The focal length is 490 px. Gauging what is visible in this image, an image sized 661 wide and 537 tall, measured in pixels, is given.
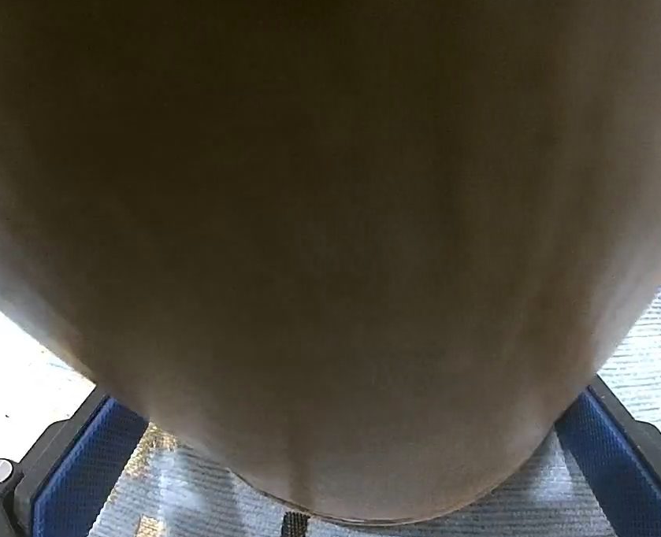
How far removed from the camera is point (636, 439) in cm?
7.0

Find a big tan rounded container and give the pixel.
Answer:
(304, 59)

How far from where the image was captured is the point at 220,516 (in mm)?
109

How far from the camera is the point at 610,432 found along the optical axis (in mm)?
76

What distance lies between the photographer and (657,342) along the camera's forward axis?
0.391 feet
